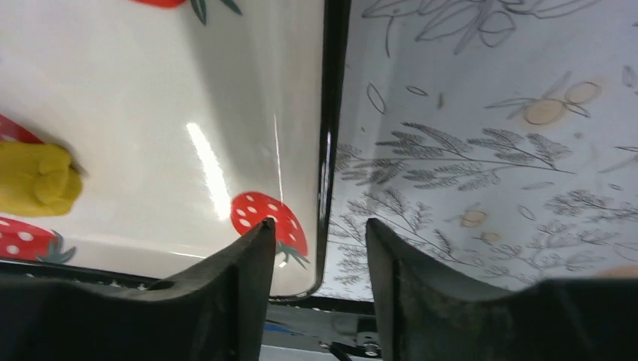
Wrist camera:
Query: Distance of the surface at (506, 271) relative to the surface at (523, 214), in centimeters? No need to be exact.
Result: ~5cm
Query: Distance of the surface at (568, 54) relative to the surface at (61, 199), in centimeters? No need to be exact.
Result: ~20cm
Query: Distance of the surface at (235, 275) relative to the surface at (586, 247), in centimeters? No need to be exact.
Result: ~17cm
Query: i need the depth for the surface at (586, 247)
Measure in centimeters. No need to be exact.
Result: Its depth is about 16cm.
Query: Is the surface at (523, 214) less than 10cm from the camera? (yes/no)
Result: No.
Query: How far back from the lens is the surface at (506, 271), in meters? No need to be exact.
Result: 0.19m from the camera.
